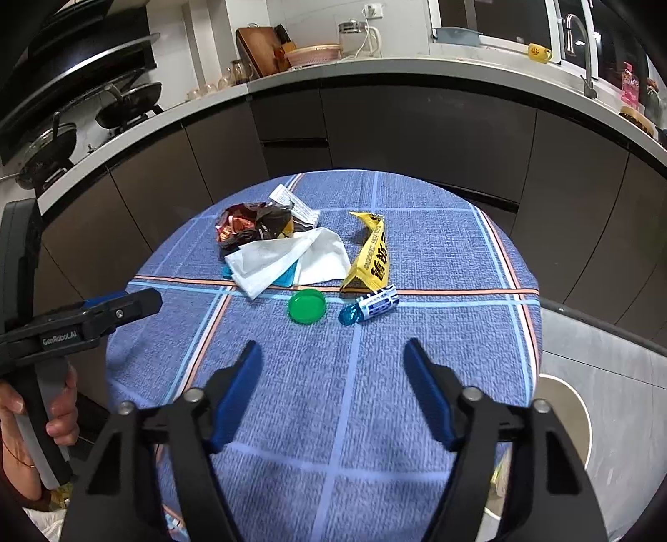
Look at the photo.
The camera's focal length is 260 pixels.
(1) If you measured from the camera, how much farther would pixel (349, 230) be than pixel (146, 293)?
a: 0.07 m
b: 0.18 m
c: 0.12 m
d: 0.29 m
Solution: b
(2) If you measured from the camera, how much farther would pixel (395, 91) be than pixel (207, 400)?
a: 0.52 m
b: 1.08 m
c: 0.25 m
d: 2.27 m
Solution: a
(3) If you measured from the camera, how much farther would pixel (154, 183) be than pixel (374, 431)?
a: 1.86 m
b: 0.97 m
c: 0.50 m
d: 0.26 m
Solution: c
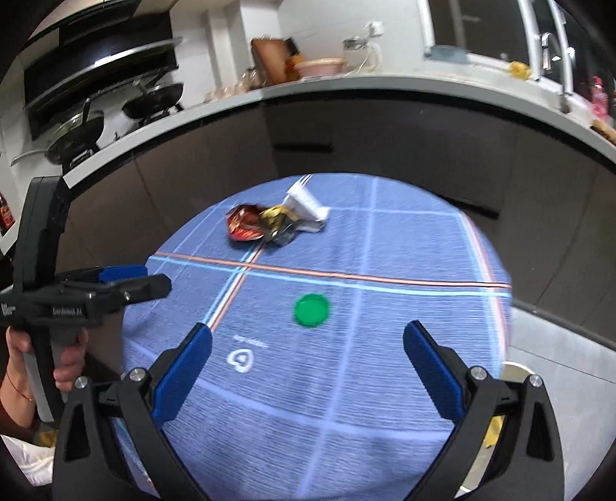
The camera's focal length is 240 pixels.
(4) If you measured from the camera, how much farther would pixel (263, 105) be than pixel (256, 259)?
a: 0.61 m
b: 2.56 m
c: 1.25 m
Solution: a
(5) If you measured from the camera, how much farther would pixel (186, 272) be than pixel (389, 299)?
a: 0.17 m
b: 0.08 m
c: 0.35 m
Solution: b
